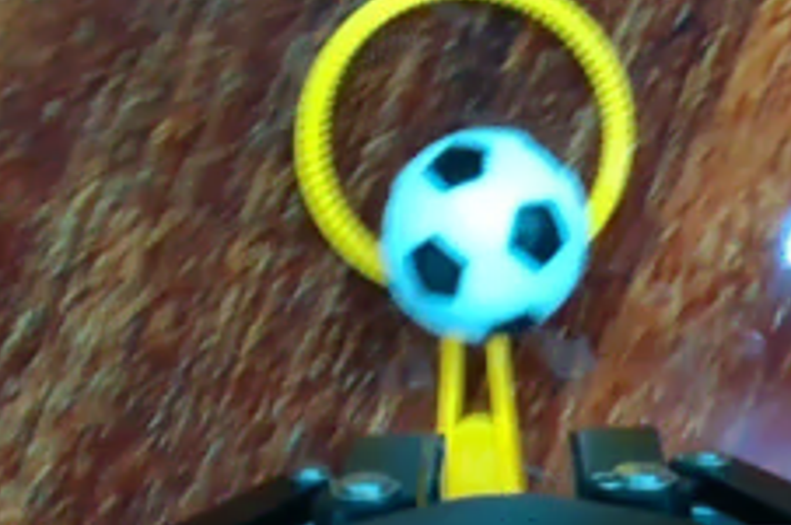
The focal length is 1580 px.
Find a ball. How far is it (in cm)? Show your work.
Pixel: (488, 236)
Endpoints: (381, 256), (586, 209)
Apparent size = sqrt((586 - 381)**2 + (256 - 209)**2) = 210 px
Real size ~ 3.5 cm
Depth = focal length * real size / apparent size = 1580 * 3.5 / 210 = 26.3 cm
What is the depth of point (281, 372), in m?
0.287
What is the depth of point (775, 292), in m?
0.292
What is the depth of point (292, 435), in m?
0.288
